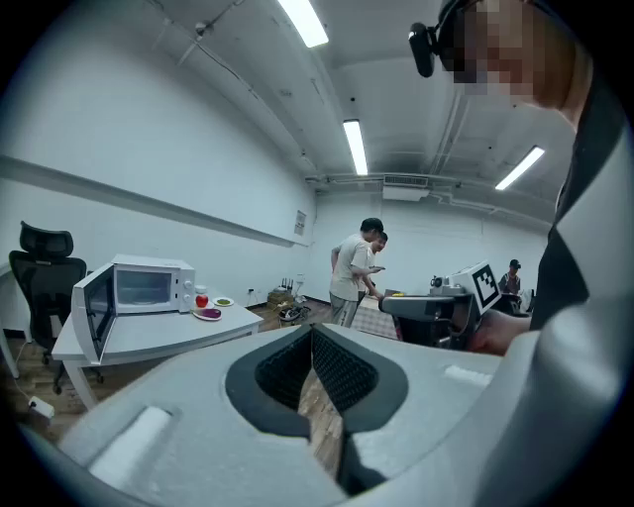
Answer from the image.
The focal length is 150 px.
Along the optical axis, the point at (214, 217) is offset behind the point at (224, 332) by 3.5 feet.
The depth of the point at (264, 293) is 9.6 feet.
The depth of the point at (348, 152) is 8.8 feet.
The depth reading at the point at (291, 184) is 10.1 feet.
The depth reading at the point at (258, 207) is 7.6 feet.
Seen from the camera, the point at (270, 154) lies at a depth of 7.8 feet.
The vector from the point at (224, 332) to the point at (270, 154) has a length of 9.0 feet.
